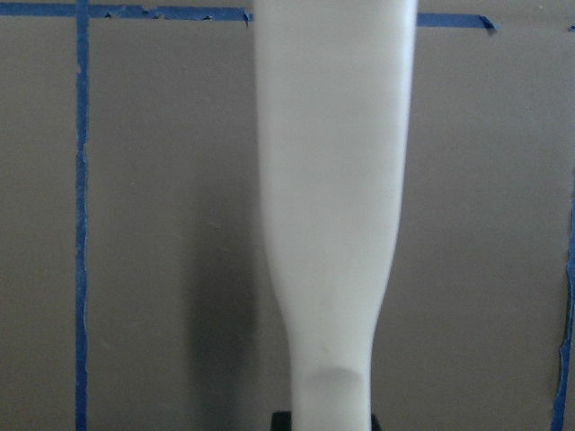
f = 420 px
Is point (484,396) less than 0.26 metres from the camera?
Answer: No
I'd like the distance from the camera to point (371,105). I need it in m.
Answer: About 0.156 metres
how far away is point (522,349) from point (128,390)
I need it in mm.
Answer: About 330 millimetres
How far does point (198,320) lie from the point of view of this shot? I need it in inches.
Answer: About 13.6 inches
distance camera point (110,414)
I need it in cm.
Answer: About 35.2 centimetres
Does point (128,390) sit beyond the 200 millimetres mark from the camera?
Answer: Yes
